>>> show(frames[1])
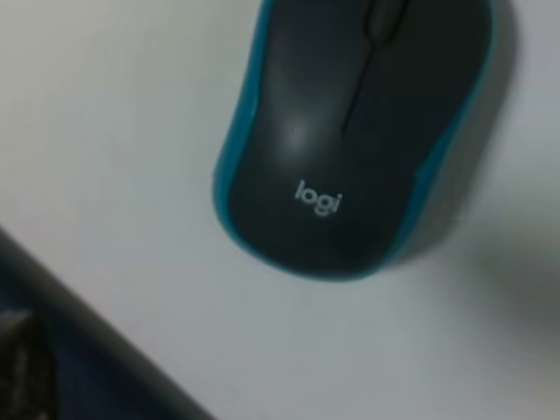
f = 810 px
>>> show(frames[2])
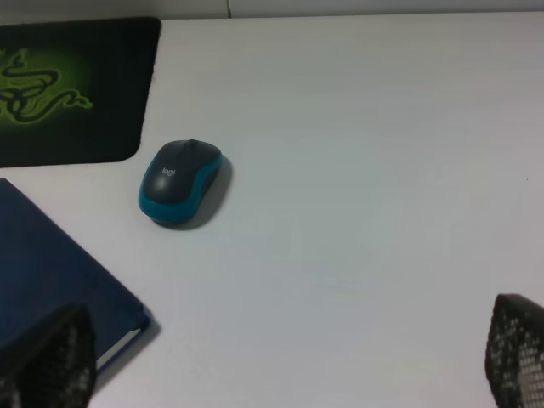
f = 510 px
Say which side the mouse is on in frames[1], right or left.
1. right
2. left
1
